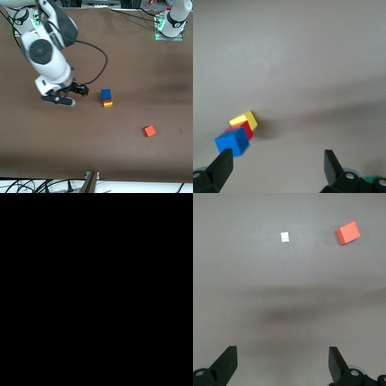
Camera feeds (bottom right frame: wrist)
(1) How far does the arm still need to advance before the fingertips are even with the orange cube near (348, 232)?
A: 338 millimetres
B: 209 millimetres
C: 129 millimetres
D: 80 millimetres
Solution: A
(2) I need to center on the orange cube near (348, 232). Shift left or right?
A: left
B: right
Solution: B
